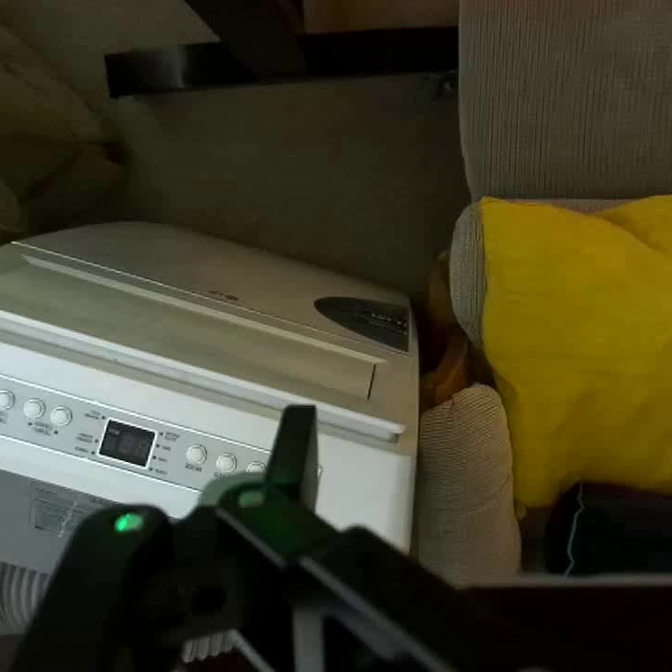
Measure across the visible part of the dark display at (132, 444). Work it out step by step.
Physical size ≈ 4.0 cm
Endpoints: (104, 436), (150, 450)
Size in pixels = √((150 - 104)² + (450 - 436)²) = 48 px
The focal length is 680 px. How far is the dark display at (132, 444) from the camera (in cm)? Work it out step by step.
Depth = focal length · physical size / size in pixels = 680 · 4.0 / 48 = 56.7 cm
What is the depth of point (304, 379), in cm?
61.2
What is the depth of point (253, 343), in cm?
65.9
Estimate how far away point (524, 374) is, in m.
0.843
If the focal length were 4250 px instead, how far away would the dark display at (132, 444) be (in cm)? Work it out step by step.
Depth = focal length · physical size / size in pixels = 4250 · 4.0 / 48 = 354.2 cm
